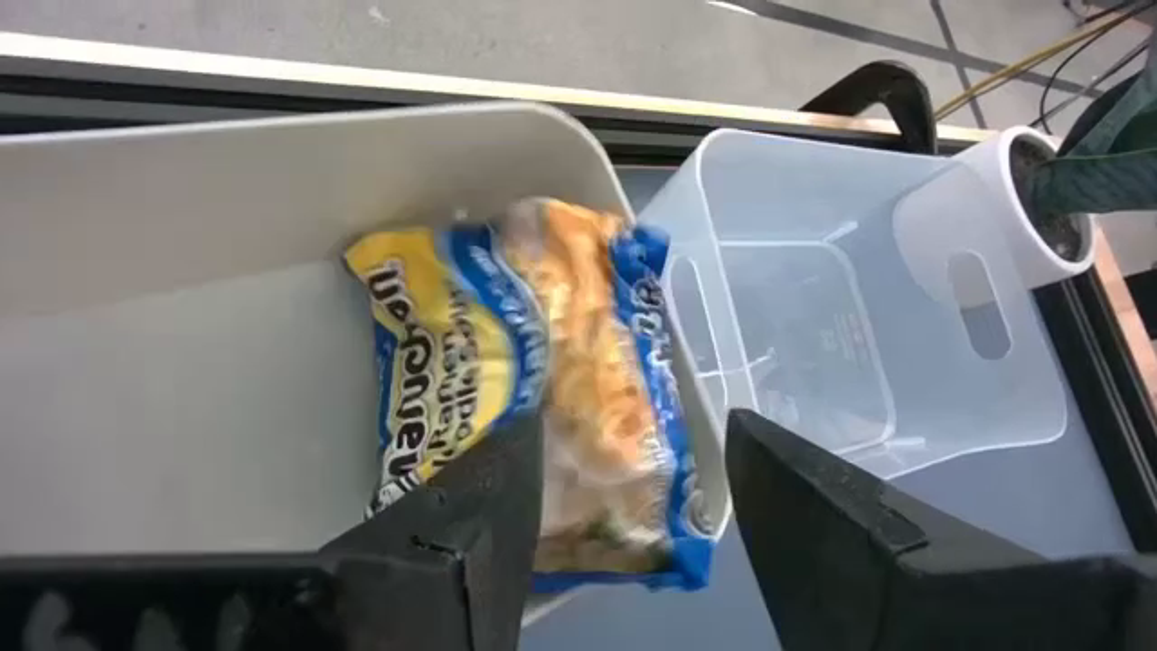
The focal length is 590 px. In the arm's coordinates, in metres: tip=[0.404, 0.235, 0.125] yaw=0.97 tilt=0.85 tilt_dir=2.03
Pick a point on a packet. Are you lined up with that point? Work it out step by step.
Packet: pixel (534, 391)
Where the gripper would land if lowered vertically: (449, 489)
Error right in the image ≈ 0.001 m
Error up in the image ≈ 0.020 m
Image right, in the arm's axes = (cos(yaw), sin(yaw)) = (cos(0.97), sin(0.97)) = (0.565, 0.825)
Image up, in the arm's axes = (-sin(yaw), cos(yaw)) = (-0.825, 0.565)
Move = error right * image right + error up * image up = 0.001 * (0.565, 0.825) + 0.020 * (-0.825, 0.565) = (-0.016, 0.012) m
New position = tip + move = (0.404, 0.235) + (-0.016, 0.012) = (0.388, 0.247) m
Distance to move = sqrt((-0.016)^2 + 0.012^2) = 0.02000 m
Lined up (within 0.02 m)? 0.02000 >= 0.02, so no
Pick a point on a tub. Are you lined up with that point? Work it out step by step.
Tub: pixel (216, 235)
Where the gripper would land if lowered vertically: (449, 489)
Error right in the image ≈ -0.084 m
Error up in the image ≈ 0.064 m
Image right, in the arm's axes = (cos(yaw), sin(yaw)) = (cos(0.97), sin(0.97)) = (0.565, 0.825)
Image up, in the arm's axes = (-sin(yaw), cos(yaw)) = (-0.825, 0.565)
Move = error right * image right + error up * image up = -0.084 * (0.565, 0.825) + 0.064 * (-0.825, 0.565) = (-0.100, -0.033) m
New position = tip + move = (0.404, 0.235) + (-0.100, -0.033) = (0.304, 0.202) m
Distance to move = sqrt((-0.100)^2 + (-0.033)^2) = 0.105 m
Lined up (within 0.02 m)? 0.105 >= 0.02, so no
